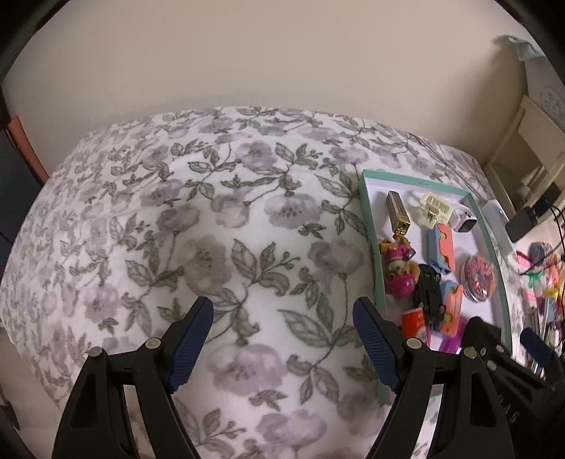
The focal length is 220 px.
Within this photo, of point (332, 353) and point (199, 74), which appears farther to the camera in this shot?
point (199, 74)

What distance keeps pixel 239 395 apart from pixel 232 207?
0.224 metres

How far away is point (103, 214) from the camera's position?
0.275m

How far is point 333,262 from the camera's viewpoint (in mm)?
240

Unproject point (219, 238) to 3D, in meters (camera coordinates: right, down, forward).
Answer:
(-0.074, -0.005, 0.255)

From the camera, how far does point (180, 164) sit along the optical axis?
32.6cm

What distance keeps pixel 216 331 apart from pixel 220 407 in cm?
8.1

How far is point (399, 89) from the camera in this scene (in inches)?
13.22

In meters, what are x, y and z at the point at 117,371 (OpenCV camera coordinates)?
(-0.064, 0.050, 0.055)

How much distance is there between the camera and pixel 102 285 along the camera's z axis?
217mm

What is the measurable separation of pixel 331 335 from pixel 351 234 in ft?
0.405

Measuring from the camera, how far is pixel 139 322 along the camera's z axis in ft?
0.653

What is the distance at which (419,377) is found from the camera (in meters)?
0.052

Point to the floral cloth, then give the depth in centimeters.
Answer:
[177,230], 26.1 centimeters

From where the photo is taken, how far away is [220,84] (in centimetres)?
39.3

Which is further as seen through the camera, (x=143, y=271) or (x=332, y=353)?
(x=143, y=271)

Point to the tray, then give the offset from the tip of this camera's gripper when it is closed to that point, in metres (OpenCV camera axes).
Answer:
(371, 226), offset (0.104, -0.054, 0.107)

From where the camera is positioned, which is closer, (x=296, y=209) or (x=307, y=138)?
(x=296, y=209)

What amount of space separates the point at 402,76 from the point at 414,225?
0.344 meters
